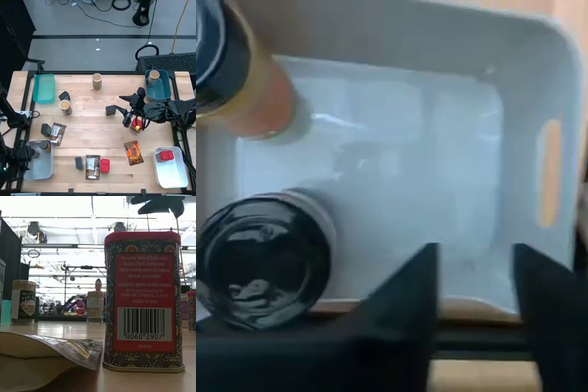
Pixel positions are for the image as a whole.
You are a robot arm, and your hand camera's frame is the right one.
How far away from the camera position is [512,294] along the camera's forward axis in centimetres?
18.3

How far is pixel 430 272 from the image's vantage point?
0.08m

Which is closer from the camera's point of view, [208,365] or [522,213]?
[208,365]

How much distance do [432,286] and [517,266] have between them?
0.079 ft

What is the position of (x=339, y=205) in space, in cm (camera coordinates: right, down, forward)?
(-3.2, 0.6, 22.9)

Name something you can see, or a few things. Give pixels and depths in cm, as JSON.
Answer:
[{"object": "white bin", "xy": [548, 65], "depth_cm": 17.3}]

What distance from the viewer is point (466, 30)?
0.16m

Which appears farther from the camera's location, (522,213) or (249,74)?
(522,213)

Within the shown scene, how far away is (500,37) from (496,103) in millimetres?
67

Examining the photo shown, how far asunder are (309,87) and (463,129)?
3.89 inches

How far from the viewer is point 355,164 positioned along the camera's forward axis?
227 millimetres

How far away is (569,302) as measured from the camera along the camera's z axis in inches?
2.46

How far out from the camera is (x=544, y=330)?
2.94 inches

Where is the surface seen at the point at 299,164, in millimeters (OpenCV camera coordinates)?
(-55, -19, 225)

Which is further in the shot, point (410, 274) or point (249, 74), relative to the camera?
point (249, 74)

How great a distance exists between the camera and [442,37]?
175mm

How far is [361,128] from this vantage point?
0.23 metres

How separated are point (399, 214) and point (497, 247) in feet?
0.23
